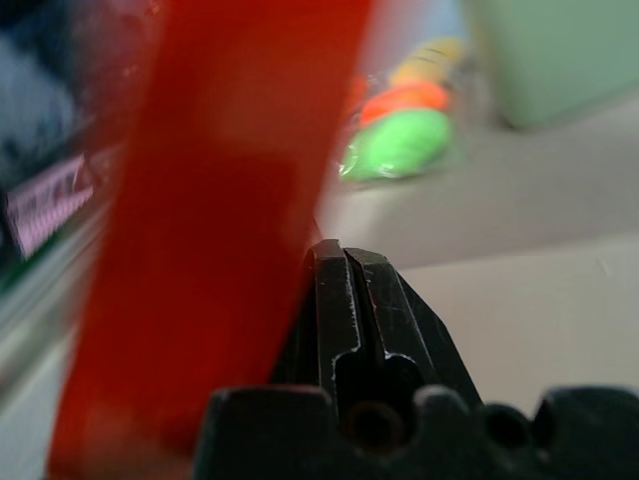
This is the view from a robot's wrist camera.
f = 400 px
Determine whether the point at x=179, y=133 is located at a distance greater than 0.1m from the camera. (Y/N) N.
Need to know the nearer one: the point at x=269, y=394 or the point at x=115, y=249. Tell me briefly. Pretty sure it's the point at x=269, y=394.
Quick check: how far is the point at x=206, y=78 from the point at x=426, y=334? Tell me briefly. ~0.062m
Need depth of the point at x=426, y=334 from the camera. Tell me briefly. Its depth is about 0.066m.
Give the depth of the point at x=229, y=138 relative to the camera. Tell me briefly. About 0.077m from the camera.
